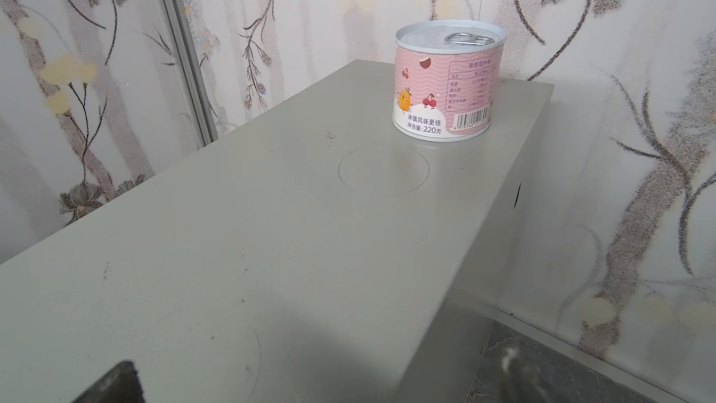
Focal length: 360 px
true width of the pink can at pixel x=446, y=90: 0.070 meters
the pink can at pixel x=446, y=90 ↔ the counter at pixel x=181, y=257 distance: 0.193 meters
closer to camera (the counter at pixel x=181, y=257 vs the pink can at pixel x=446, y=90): the counter
